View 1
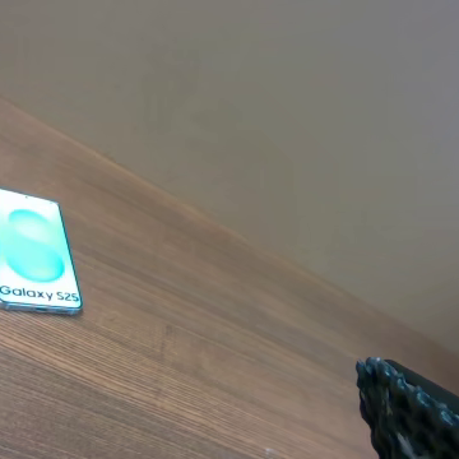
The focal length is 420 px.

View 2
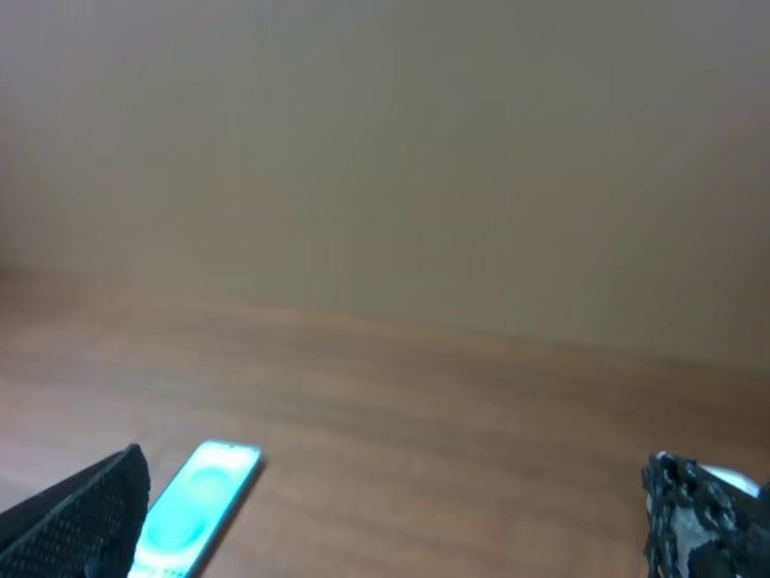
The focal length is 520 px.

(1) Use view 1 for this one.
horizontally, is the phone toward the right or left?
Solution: left
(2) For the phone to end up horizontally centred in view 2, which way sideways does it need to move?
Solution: right
